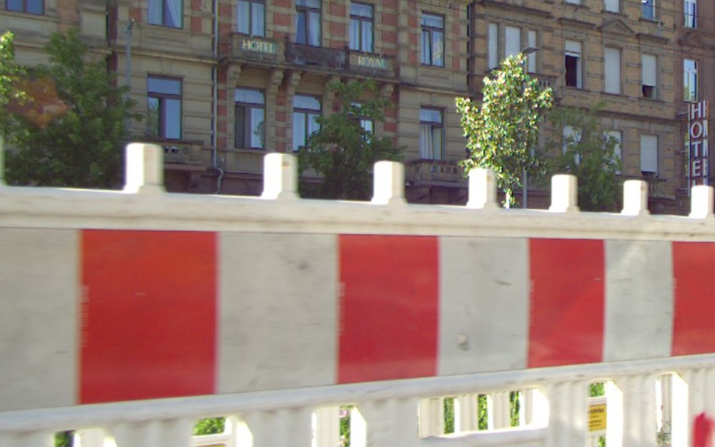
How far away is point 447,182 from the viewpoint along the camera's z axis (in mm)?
32560

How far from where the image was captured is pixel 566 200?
29443 mm

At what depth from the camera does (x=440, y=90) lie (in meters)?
33.2

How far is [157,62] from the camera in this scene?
95.1ft

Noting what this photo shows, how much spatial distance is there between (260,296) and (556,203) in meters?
11.5

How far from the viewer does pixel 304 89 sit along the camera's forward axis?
104 ft

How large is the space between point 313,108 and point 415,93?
168 inches

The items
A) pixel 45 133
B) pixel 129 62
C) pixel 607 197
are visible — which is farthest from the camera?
pixel 607 197

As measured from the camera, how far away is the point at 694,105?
37236mm

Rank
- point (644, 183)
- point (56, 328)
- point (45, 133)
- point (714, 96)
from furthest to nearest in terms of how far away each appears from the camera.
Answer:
point (714, 96), point (644, 183), point (45, 133), point (56, 328)

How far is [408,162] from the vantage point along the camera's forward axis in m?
32.5

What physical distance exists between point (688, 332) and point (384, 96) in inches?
990

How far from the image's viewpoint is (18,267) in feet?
90.9

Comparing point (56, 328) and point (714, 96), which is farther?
point (714, 96)

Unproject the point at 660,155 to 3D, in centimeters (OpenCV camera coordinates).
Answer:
(1506, -330, 3822)

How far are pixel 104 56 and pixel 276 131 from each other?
6.26 metres

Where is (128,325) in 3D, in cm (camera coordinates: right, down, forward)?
(-360, 157, 1331)

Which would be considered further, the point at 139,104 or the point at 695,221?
the point at 695,221

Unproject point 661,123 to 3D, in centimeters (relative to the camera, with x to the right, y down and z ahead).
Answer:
(1508, -479, 3819)

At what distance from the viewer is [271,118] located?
101 ft

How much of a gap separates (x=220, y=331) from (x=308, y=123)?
1950 cm

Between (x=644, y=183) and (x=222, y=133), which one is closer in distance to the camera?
(x=222, y=133)

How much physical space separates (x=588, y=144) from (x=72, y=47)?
58.8 feet
